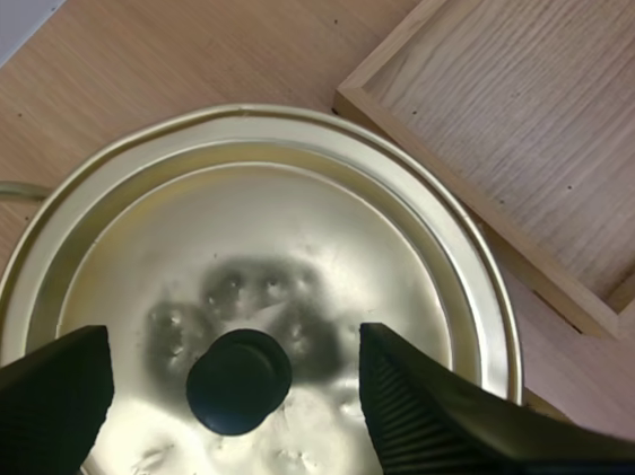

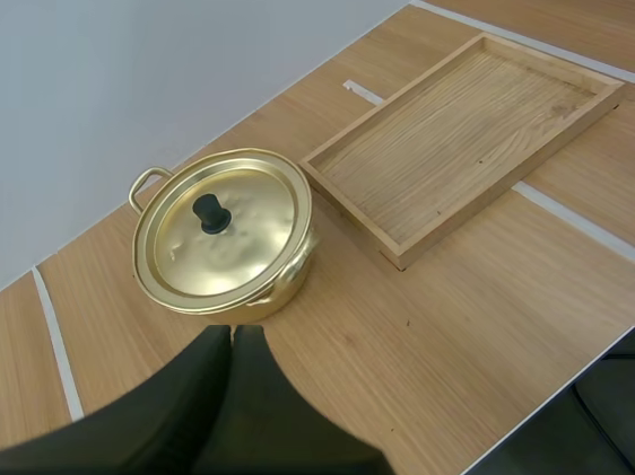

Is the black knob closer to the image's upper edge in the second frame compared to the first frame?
yes
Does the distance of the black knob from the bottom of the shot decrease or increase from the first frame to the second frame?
increase
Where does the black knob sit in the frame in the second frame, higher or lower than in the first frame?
higher
